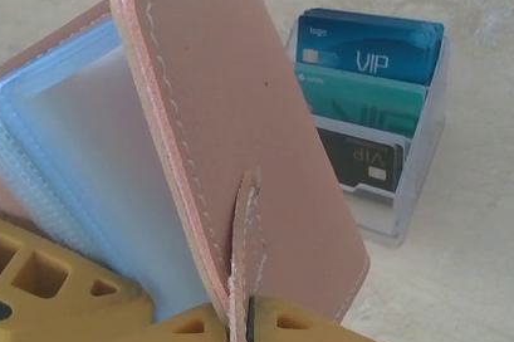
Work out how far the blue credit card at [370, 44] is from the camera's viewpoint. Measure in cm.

31.2

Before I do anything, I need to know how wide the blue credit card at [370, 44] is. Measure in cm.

3.7

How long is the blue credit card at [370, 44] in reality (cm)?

9.1

